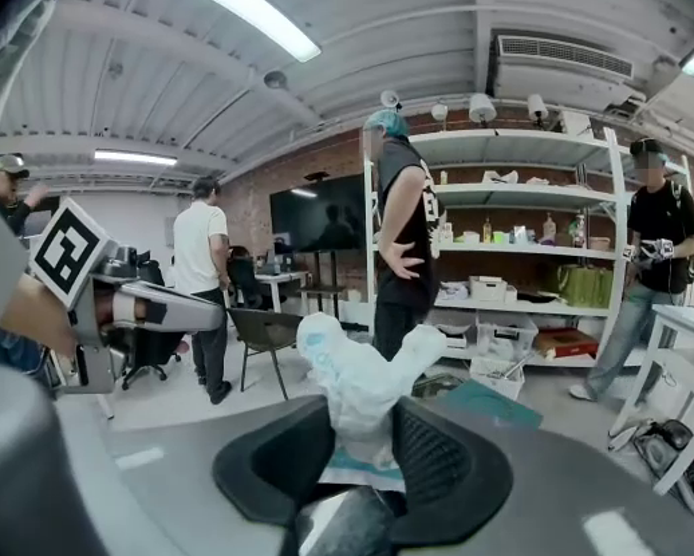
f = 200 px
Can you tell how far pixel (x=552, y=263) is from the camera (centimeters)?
124.3 centimeters, roughly.
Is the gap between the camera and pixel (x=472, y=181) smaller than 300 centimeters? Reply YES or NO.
YES
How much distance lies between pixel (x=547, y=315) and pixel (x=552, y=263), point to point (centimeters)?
It comes to 51.0 centimeters.
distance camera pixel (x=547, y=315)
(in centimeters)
Its depth is about 135.9 centimeters.
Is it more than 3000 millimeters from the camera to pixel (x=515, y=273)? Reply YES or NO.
NO
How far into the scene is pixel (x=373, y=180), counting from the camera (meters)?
Roughly 1.586 meters from the viewpoint.
